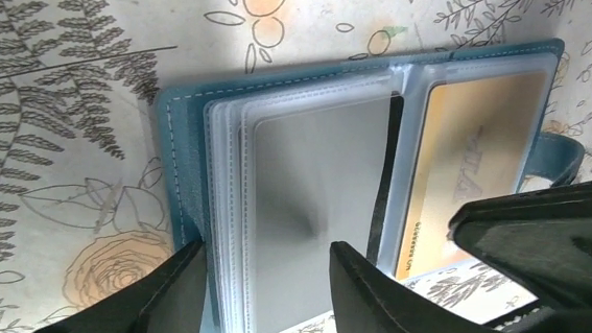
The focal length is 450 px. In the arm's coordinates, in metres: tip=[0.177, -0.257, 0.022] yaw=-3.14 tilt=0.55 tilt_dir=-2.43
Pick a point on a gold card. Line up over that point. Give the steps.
Gold card: at (480, 118)
Where the gripper would land: (265, 239)
Error right in the picture ≈ 0.088 m
Error up in the picture ≈ 0.030 m
Picture right, in the arm's axes = (cos(yaw), sin(yaw)) = (cos(-3.14), sin(-3.14)) = (-1.000, -0.002)
Picture up, in the arm's axes = (-sin(yaw), cos(yaw)) = (0.002, -1.000)
Move = error right · picture right + error up · picture up = 0.088 · (-1.000, -0.002) + 0.030 · (0.002, -1.000) = (-0.088, -0.030) m
Target = tip + move = (0.177, -0.257) + (-0.088, -0.030) = (0.089, -0.287) m
Length of the move = √((-0.088)² + (-0.030)²) = 0.093 m
Already lined up (within 0.02 m)? 0.093 ≥ 0.02, so no
